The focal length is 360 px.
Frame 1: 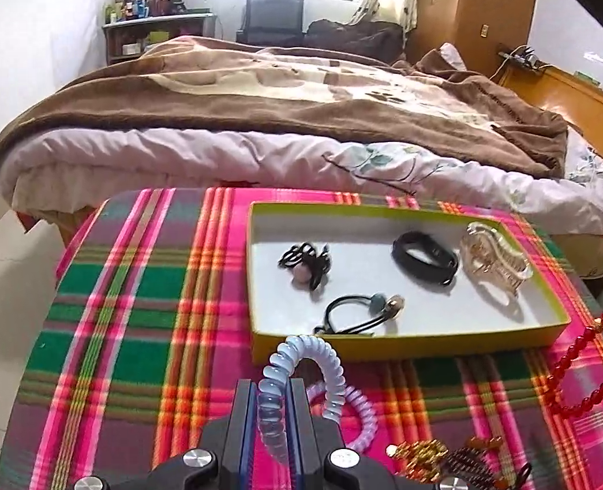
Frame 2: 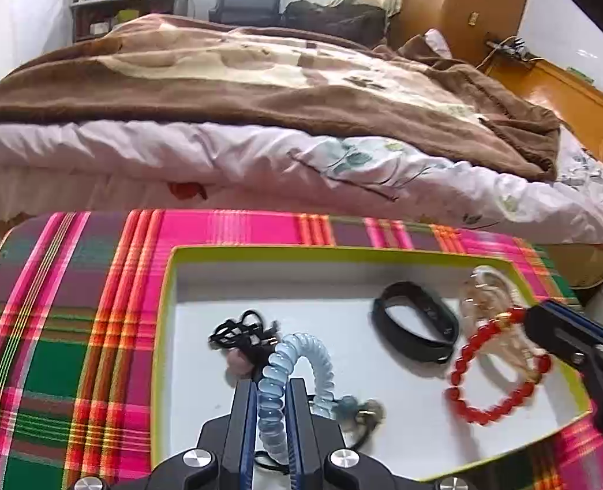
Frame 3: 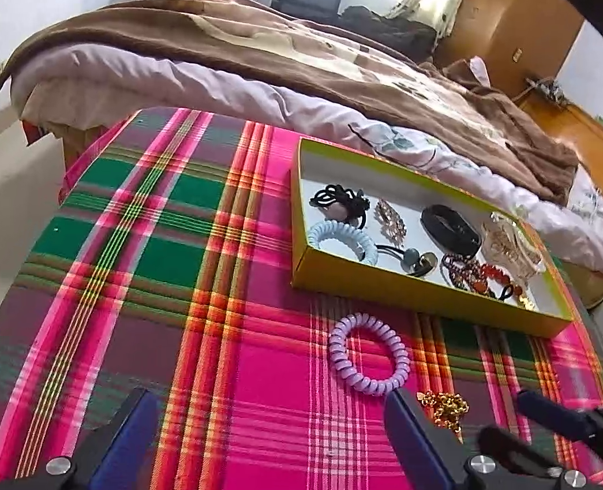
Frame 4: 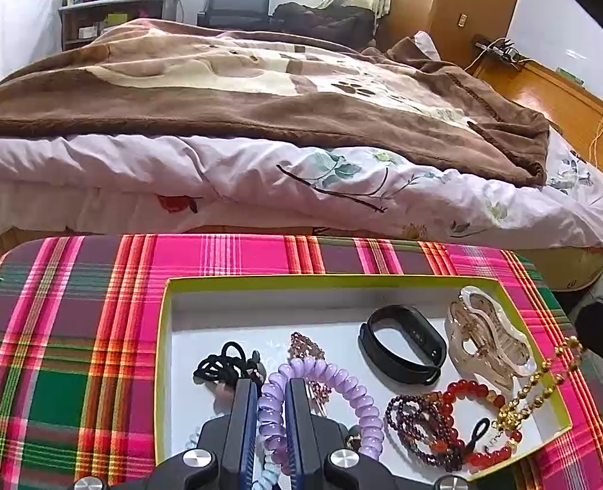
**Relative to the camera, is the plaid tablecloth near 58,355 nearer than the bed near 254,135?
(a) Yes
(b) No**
a

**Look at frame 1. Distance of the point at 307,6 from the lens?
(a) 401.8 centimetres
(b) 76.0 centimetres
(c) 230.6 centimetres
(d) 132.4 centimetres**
c

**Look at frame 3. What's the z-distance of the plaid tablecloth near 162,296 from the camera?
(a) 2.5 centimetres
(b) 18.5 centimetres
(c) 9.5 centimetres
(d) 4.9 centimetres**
b

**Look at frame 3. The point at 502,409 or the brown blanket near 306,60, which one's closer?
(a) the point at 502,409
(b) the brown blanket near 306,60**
a

